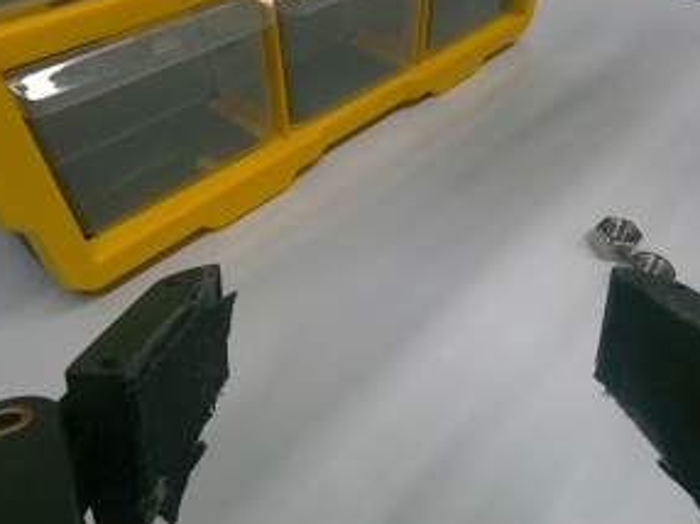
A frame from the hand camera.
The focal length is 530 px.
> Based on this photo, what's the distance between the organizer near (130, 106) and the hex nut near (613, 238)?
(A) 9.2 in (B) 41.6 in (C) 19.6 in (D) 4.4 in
(A)
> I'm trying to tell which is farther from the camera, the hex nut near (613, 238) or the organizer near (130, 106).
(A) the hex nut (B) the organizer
(A)
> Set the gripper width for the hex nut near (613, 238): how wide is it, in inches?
0.9 in
